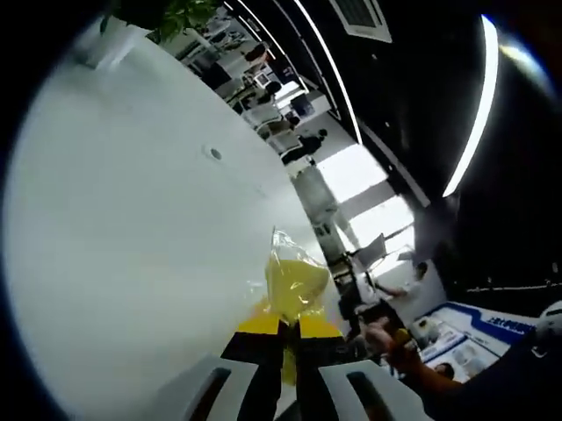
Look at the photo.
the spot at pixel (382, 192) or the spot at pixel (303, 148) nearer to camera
The spot at pixel (303, 148).
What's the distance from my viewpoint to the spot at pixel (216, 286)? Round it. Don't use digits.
Twenty-three centimetres.
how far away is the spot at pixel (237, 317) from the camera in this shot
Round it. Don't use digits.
Twenty-three centimetres.
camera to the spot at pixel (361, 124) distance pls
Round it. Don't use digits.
Three hundred ninety-seven centimetres.
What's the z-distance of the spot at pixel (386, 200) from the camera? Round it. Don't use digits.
Four hundred fifteen centimetres.
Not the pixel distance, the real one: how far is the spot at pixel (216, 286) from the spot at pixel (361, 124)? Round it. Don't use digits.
Five hundred two centimetres.
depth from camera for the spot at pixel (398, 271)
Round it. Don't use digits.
Three hundred fifty-three centimetres.
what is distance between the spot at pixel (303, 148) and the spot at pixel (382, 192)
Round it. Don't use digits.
Two hundred thirty-eight centimetres.
